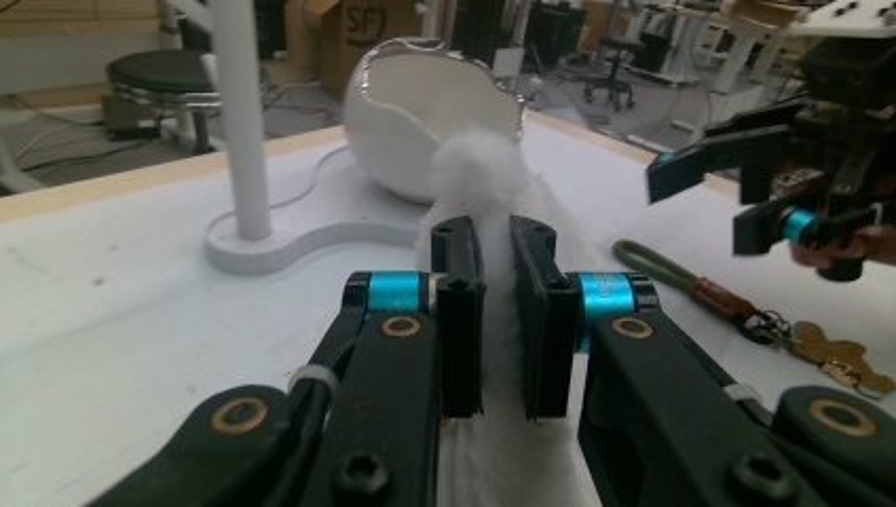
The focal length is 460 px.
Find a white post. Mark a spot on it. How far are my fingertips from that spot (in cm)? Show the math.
Where the fingertips would meet: at (487, 284), depth ≈ 11.4 cm
White post: at (241, 91), depth ≈ 24.0 cm
Forward = object depth − fingertip depth = 24.0 − 11.4 = 12.6 cm
Right of the fingertips ≈ -11.8 cm
Down from the fingertips ≈ -9.3 cm
Distance = √(forward² + right² + down²) = √(12.6² + (-11.8)² + (-9.3)²) = 19.6 cm
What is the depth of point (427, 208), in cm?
35.1
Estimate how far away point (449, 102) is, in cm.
39.2
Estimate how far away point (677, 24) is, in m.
3.661
